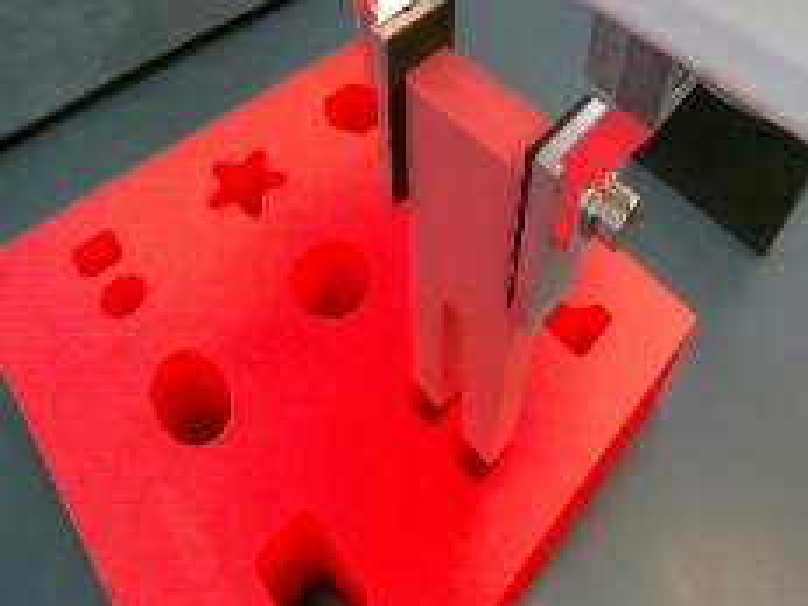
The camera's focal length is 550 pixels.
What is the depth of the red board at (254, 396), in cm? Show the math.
Actual size: about 23.6 cm
Opposite edges: (36, 231), (512, 593)
Size in the image = sqrt((512 - 36)^2 + (593 - 231)^2) = 598 px
Distance from the camera = focal length * actual size / size in the image = 550 * 23.6 / 598 = 21.7 cm
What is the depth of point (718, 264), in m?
0.33
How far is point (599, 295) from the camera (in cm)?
24.7
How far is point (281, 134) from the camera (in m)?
0.28
